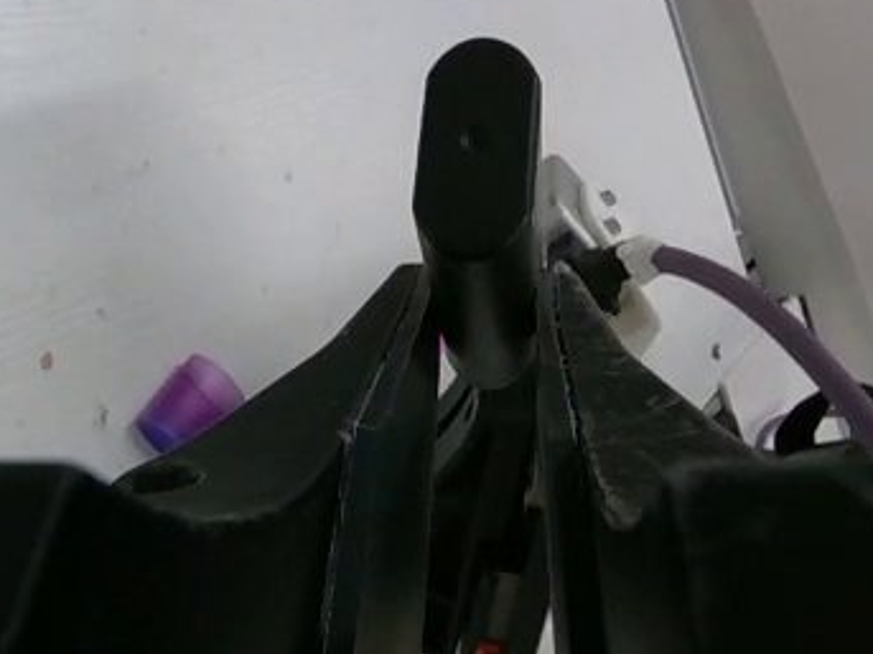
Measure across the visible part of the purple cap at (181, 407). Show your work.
Actual span ≈ 3.6 cm
Edges: (145, 436), (225, 373)
Span in pixels = √((225 − 145)² + (436 − 373)²) = 102 px
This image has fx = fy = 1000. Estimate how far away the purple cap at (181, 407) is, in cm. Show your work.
Distance = focal length × actual span / span in pixels = 1000 × 3.6 / 102 = 35.3 cm
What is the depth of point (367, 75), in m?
0.472
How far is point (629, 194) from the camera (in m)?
0.665
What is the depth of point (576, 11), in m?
0.658
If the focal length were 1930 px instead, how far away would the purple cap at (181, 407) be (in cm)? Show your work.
Distance = focal length × actual span / span in pixels = 1930 × 3.6 / 102 = 68.1 cm
